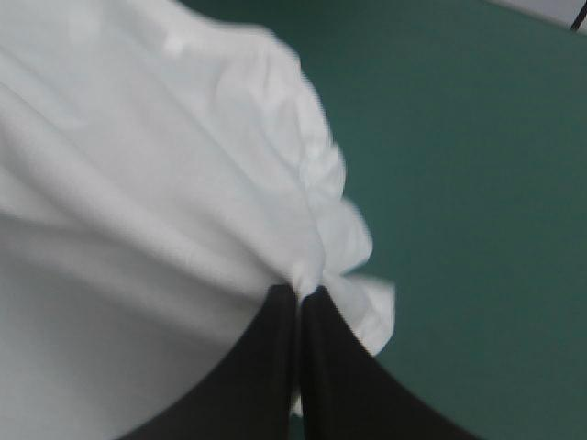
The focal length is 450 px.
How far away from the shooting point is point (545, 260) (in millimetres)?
350

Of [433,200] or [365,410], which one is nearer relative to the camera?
[365,410]

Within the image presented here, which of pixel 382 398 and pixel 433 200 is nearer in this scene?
pixel 382 398

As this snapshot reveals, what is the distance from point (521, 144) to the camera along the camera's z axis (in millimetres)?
378

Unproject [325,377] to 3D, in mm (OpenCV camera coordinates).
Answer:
(6, 30, 77)

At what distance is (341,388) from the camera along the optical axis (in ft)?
0.240

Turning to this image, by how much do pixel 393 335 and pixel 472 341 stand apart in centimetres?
5.8

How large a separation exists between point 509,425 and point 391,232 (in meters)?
0.155

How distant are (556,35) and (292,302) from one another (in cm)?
41.9

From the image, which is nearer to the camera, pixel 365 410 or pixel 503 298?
pixel 365 410

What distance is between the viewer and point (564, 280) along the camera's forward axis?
34.6cm

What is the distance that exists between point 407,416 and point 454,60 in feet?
1.275

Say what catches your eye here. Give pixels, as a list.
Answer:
- T-shirt [156,183]

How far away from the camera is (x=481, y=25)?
16.11 inches

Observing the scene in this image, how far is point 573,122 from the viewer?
1.258 ft

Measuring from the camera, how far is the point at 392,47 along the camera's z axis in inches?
15.89

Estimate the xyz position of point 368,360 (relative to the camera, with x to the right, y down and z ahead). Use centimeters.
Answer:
(1.4, 3.0, 8.3)

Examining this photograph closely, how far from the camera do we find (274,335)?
0.298ft
